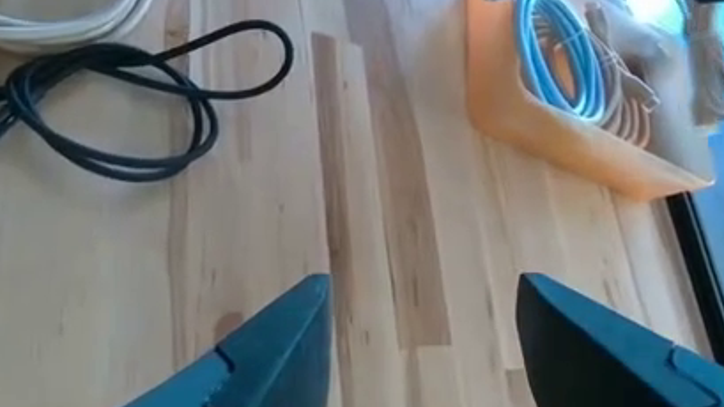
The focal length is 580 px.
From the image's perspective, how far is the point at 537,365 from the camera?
0.311 feet

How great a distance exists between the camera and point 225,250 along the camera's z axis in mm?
329

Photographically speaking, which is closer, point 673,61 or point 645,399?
point 645,399

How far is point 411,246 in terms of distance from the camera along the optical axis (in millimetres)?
399

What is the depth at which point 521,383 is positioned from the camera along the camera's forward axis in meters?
0.41

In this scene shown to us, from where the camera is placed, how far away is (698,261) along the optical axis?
22.29 inches

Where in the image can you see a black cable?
(105, 98)

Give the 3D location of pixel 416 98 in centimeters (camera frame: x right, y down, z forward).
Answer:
(4.4, -8.4, 45.5)

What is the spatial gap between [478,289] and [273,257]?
6.30 inches

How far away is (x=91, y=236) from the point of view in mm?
294

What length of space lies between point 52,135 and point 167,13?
126 millimetres

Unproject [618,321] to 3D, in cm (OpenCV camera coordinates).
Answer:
(3.7, 1.7, 8.2)

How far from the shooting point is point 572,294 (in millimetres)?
93

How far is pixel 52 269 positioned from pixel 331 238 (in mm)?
158

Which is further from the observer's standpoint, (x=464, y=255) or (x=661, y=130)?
(x=661, y=130)

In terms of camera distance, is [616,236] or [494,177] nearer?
[494,177]

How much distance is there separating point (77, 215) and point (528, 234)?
0.33 m

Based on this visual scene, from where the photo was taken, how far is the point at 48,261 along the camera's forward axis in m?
0.28
